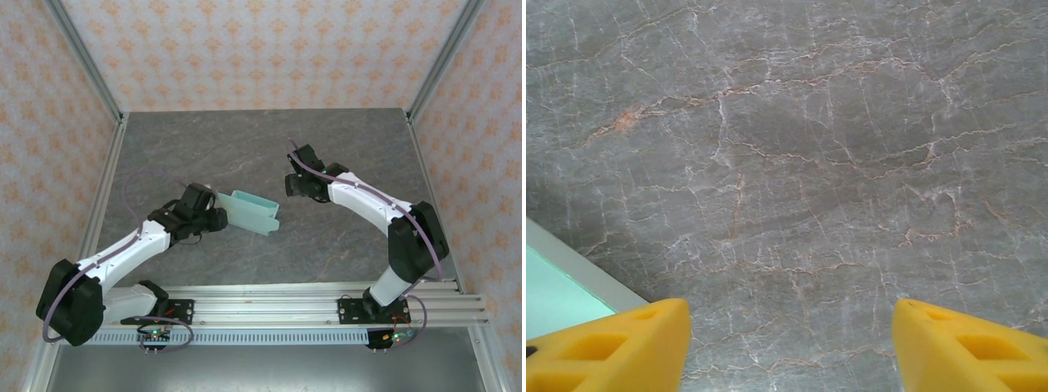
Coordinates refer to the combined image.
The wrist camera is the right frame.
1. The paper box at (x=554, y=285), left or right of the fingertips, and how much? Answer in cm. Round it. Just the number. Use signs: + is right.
-14
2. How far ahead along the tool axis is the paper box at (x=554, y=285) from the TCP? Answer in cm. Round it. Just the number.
8
